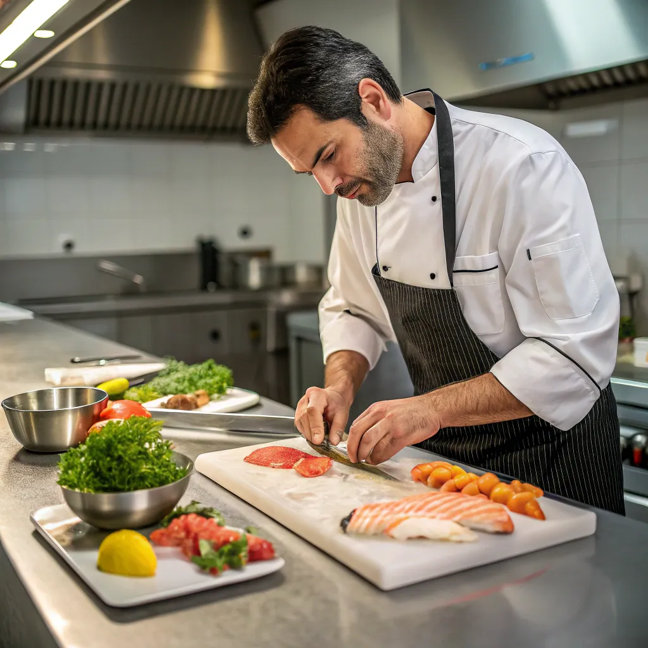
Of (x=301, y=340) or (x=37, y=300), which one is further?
(x=37, y=300)

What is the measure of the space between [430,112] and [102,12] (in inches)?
30.4

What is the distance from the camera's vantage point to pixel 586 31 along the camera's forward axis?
2.67m

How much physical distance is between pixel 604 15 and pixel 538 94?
62cm

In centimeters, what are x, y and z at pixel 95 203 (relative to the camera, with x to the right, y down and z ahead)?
(-148, -78, 509)

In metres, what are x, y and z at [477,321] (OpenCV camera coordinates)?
(0.32, 0.00, 1.64)

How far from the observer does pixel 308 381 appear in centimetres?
390

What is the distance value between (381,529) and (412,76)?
9.27ft

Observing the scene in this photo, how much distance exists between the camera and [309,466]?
1.34m

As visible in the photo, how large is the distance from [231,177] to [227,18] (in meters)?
1.19

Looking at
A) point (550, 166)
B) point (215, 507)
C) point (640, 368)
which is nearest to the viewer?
point (215, 507)

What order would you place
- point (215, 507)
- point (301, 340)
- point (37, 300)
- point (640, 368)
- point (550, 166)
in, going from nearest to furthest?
1. point (215, 507)
2. point (550, 166)
3. point (640, 368)
4. point (301, 340)
5. point (37, 300)

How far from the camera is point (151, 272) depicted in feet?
17.2

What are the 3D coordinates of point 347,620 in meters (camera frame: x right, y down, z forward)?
(0.03, 0.33, 0.88)

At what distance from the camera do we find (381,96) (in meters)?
1.52

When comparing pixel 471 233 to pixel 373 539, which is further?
pixel 471 233

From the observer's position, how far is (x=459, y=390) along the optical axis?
1443 mm

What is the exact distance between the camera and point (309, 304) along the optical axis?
497 centimetres

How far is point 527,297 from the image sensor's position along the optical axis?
4.96ft

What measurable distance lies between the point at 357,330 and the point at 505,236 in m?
0.54

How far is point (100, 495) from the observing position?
105 cm

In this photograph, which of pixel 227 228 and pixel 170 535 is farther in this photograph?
pixel 227 228

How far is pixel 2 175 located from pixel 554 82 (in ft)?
11.1
